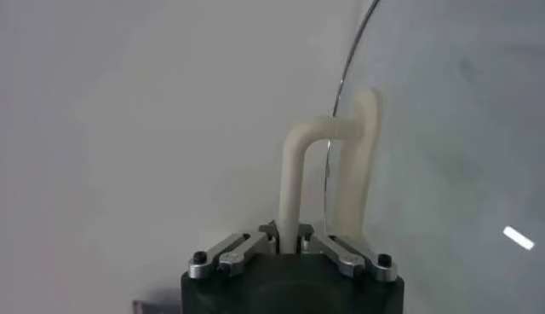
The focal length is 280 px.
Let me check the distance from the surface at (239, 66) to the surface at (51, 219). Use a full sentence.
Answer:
The Euclidean distance from the surface at (239, 66) to the surface at (51, 219) measures 517 millimetres.
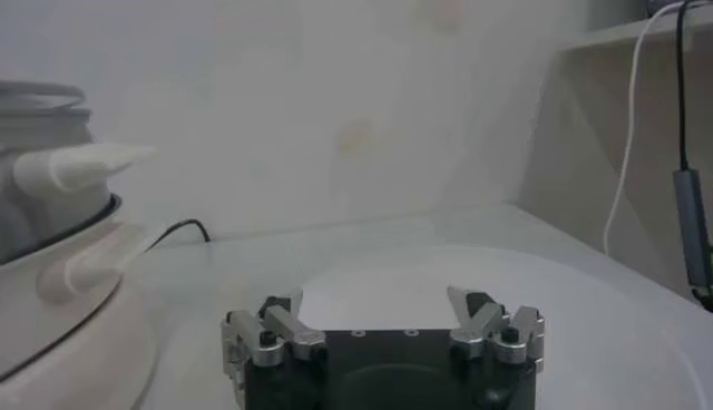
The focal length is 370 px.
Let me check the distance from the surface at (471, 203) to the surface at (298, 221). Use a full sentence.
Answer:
The Euclidean distance from the surface at (471, 203) to the surface at (298, 221) measures 299 millimetres.
